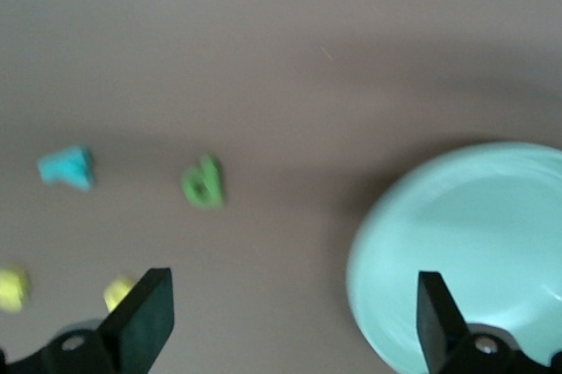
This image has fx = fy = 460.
To line up with the pale green plate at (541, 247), the gripper must shift right.
To be level with the pale green plate, the gripper must still advance 0.149 meters.
